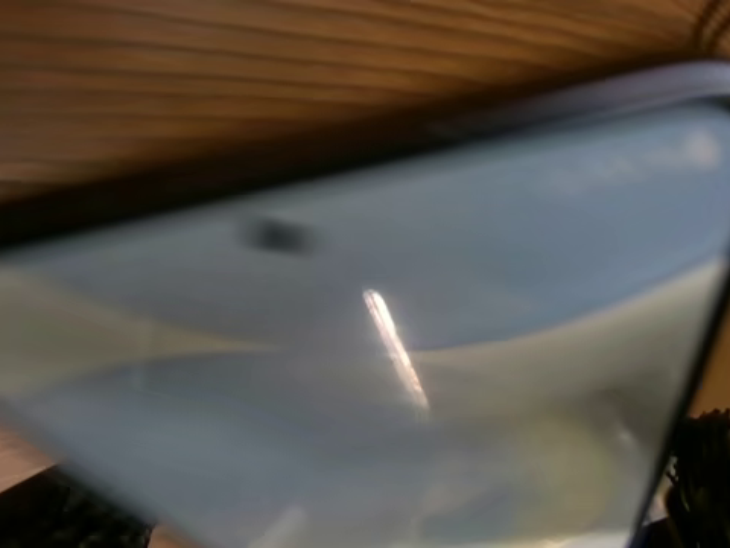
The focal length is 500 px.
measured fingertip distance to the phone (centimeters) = 14
